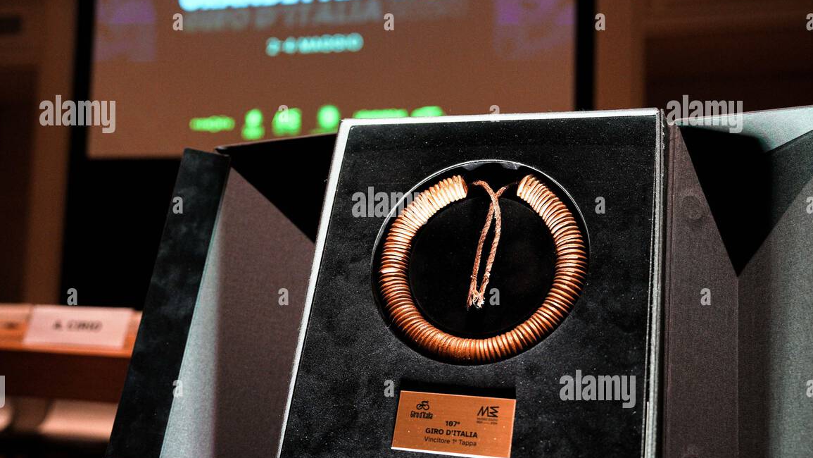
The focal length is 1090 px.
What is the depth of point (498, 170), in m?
0.913
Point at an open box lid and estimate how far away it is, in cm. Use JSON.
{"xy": [222, 316], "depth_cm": 101.7}
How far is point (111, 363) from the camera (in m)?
2.067
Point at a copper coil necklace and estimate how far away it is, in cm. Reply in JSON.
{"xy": [477, 289], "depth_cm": 87.7}
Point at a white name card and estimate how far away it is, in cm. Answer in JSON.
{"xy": [78, 325], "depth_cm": 228.3}
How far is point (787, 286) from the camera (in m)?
0.874
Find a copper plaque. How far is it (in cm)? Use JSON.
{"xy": [454, 425], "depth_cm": 82.2}
